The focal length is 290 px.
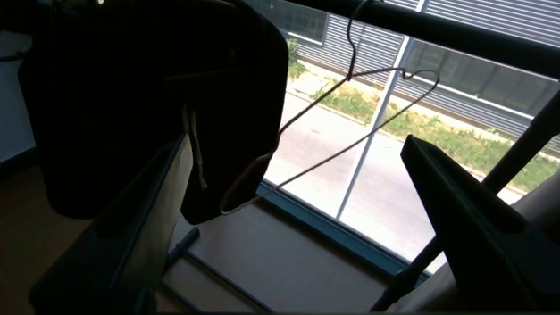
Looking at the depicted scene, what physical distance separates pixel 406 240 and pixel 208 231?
87.0 centimetres

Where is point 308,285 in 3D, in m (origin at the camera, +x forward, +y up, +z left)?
(1.123, -0.503, -0.112)

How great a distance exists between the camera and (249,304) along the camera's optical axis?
106.5 cm

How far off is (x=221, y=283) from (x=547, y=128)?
106.2cm

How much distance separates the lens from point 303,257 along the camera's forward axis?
1.194 m

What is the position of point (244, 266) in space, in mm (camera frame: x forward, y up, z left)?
(1149, -436, 142)

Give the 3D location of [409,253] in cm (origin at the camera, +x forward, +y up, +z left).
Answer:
(127.4, -42.7, -57.3)

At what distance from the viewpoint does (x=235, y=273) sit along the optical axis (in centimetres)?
112.8

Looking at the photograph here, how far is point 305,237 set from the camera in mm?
1261

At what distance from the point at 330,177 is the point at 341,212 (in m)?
0.192

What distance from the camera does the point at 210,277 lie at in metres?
1.120

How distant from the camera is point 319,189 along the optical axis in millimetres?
1419

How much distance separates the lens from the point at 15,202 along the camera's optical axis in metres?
1.356

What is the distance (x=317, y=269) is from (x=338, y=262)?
9.6 cm

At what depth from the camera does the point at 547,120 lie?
40.8 centimetres

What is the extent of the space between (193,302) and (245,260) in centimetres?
24.4

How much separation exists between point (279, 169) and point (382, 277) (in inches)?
26.60

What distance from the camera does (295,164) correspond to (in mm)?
1418
